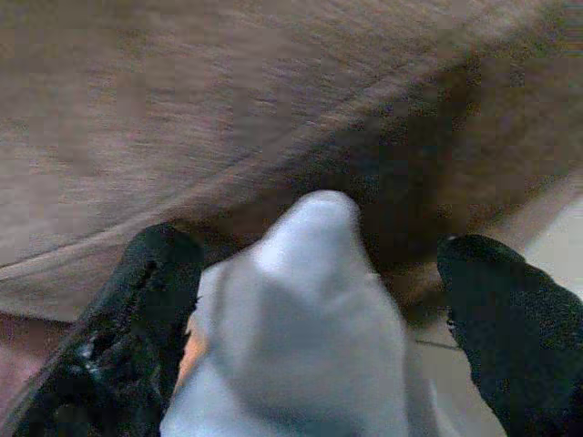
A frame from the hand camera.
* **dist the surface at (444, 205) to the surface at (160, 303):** 9 centimeters
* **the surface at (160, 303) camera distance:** 7 centimeters
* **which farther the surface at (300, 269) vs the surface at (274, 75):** the surface at (300, 269)
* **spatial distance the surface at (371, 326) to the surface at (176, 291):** 6 centimeters
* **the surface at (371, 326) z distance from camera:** 11 centimeters
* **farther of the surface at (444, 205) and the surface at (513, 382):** the surface at (444, 205)
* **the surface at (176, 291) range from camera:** 8 centimeters
